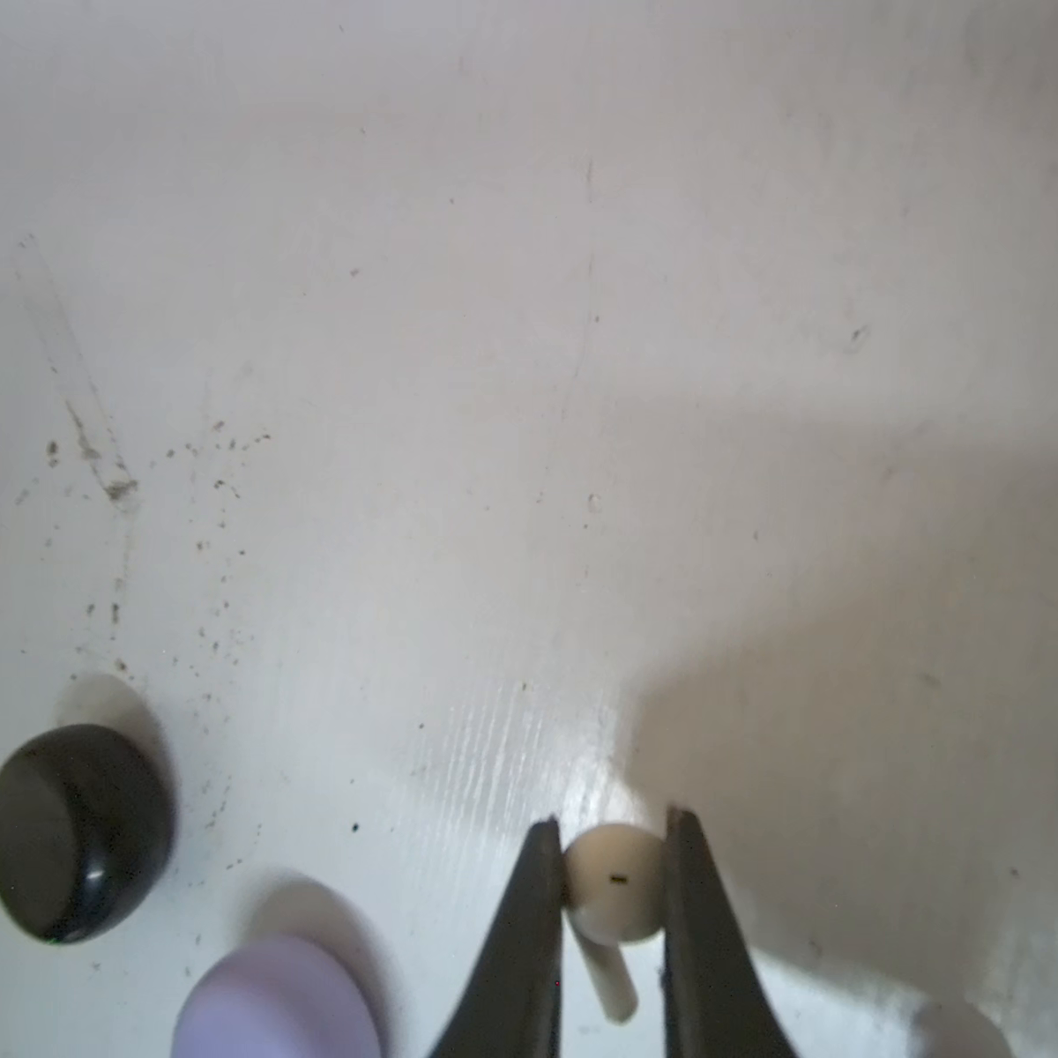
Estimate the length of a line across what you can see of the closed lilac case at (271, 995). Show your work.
True size: about 3.6 cm
Endpoints: (189, 995), (365, 995)
Apparent size = 365 - 189 = 176 px
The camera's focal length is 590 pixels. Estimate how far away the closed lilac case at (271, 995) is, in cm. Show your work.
Distance = focal length * true size / apparent size = 590 * 3.6 / 176 = 12.1 cm
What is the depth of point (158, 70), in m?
0.154
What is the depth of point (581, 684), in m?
0.114
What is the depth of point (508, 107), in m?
0.119
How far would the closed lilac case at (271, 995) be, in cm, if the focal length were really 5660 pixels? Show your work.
Distance = focal length * true size / apparent size = 5660 * 3.6 / 176 = 115.8 cm
